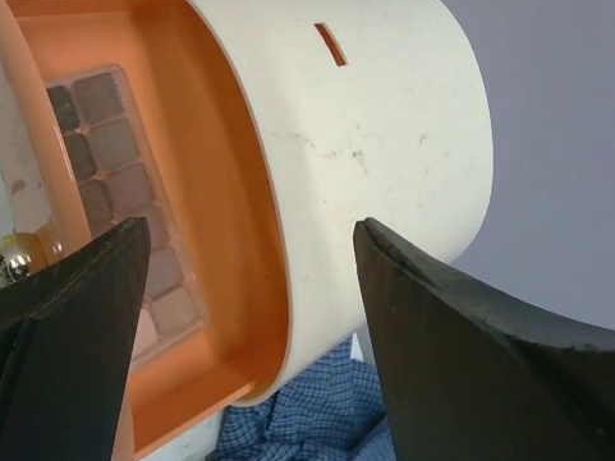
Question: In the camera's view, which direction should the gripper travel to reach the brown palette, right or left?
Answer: Left.

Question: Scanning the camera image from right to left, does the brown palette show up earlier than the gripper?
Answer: No.

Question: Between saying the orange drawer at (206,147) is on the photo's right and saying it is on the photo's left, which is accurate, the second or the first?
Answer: The second.

